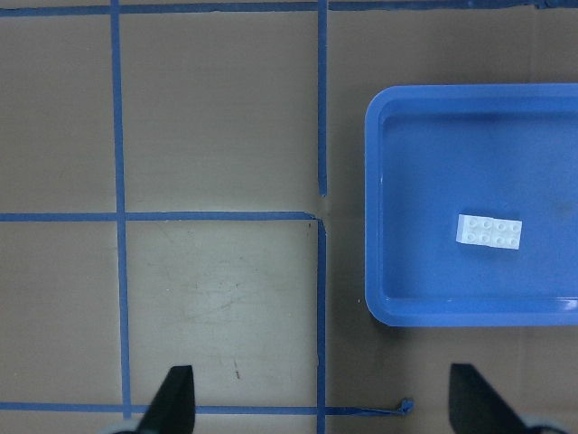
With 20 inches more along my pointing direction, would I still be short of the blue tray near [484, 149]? nope
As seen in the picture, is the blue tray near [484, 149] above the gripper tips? yep
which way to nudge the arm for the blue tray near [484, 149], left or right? right
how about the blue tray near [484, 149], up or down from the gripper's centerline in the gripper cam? up
